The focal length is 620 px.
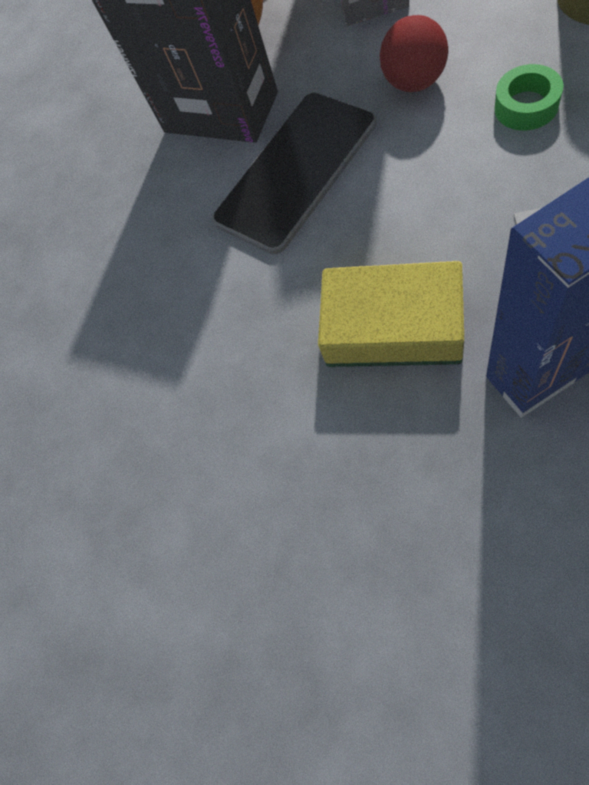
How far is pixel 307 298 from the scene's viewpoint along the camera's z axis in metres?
0.487

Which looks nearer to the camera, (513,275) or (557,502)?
(513,275)

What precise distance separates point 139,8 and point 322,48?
19.3 cm

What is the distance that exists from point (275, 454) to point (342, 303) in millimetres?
118

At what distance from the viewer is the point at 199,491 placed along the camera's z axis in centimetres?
44.8

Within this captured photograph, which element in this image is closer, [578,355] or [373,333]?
[578,355]

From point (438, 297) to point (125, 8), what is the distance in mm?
318

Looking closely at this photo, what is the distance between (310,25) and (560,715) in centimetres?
60.7

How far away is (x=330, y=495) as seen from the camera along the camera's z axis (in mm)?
426

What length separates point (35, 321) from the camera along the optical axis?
538mm

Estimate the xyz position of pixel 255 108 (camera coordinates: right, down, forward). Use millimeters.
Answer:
(-34, -248, 539)

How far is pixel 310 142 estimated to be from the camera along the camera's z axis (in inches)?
21.01

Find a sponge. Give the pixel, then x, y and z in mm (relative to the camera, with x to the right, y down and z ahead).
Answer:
(392, 315), at (67, -53, 425)

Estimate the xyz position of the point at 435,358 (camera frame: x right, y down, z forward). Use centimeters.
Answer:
(9.9, -2.4, 43.2)

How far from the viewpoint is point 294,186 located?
520mm

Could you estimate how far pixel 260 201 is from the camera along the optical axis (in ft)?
1.713

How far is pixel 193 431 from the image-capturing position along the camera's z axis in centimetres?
46.7

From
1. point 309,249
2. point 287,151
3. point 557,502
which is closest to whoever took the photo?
point 557,502
